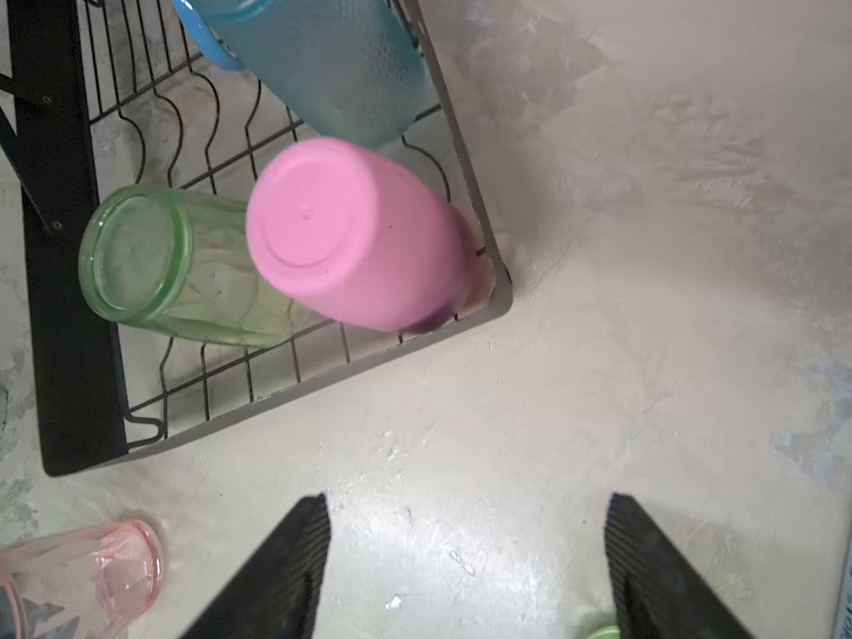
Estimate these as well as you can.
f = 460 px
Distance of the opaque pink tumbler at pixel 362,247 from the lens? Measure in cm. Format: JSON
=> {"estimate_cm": 17.3}
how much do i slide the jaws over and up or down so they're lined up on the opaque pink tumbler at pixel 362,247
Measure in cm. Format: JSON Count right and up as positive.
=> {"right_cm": -4.0, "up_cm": 1.8}
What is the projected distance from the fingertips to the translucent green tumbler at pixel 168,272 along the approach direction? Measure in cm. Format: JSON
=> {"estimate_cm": 12.6}
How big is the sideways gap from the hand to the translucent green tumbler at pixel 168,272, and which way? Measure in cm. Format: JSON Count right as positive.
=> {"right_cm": -14.0}
